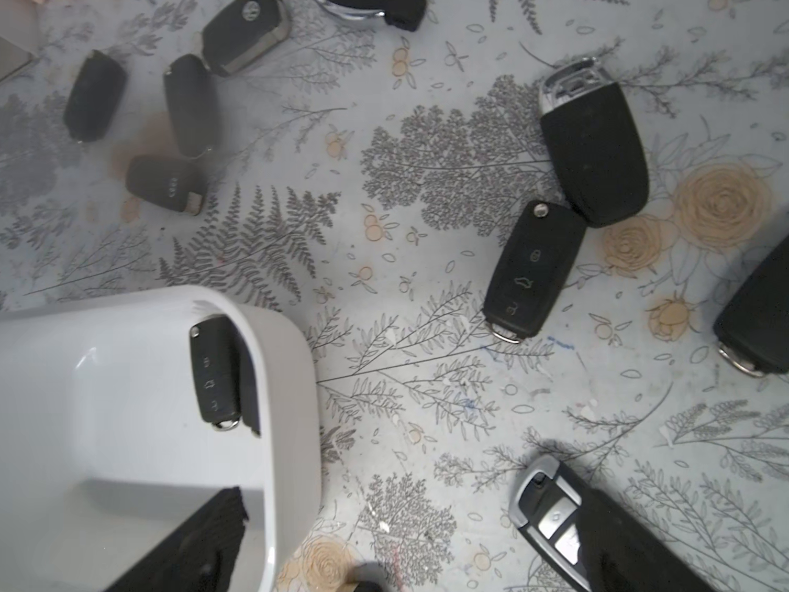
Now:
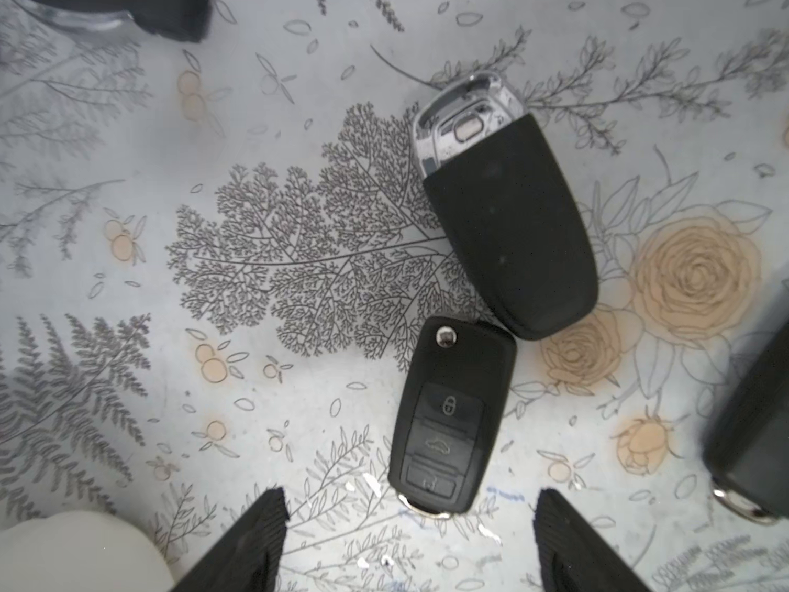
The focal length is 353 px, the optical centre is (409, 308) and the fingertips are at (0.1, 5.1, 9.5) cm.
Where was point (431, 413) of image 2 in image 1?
[521, 259]
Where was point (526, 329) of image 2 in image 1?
[596, 217]
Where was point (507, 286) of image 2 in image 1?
[587, 187]
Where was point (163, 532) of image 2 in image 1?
[312, 340]
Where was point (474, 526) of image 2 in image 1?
[533, 364]
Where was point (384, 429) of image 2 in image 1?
[481, 285]
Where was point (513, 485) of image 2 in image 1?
[568, 337]
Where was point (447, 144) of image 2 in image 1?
[561, 96]
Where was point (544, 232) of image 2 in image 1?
[617, 153]
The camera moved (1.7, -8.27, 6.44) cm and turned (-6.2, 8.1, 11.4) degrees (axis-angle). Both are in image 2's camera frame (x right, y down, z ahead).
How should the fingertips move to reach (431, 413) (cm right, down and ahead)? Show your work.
Match in image 1: (521, 259)
Lens distortion: small
With the camera's turn undone = (521, 259) rotated by (6.2, -8.1, -11.4) degrees = (455, 205)
Shift in y = 205 - 413 = -208 px
Pixels from centre = 205 - 308 = -103 px
Depth = (focal length * move down - pixels from centre * move ahead) / shift = (353 * (-8.27) - (-103) * 6.44) / (-208) = (-2919.31 - (-663.32)) / (-208) = -2255.99 / (-208) = 10.8 cm
Right of the camera ~ 0.7 cm
Down from the camera ~ 3.0 cm
From the fingertips = (right, down, depth) - fingertips = (0.7, 3.0, 10.8) - (0.1, 5.1, 9.5) = (0.6, -2.1, 1.3) cm
If I closed now, would that point be between the fingertips? no
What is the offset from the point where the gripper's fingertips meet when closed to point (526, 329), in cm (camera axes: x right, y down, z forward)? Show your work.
Match in image 1: (596, 217)
Lens distortion: small
With the camera's turn undone = (596, 217) rotated by (6.2, -8.1, -11.4) degrees = (518, 152)
Shift in y = 152 - 329 = -177 px
Pixels from centre = 152 - 308 = -156 px
Depth = (focal length * move down - pixels from centre * move ahead) / shift = (353 * (-8.27) - (-156) * 6.44) / (-177) = (-2919.31 - (-1004.64)) / (-177) = -1914.67 / (-177) = 10.8 cm
Right of the camera = (x - centre x) * depth / focal length = (526 - 409) * 10.8 / 353 = 3.6 cm
Down from the camera = (y - centre y) * depth / focal length = (329 - 308) * 10.8 / 353 = 0.6 cm
From the fingertips = (right, down, depth) - fingertips = (3.6, 0.6, 10.8) - (0.1, 5.1, 9.5) = (3.5, -4.5, 1.3) cm
If I closed now, would that point be between the fingertips? no
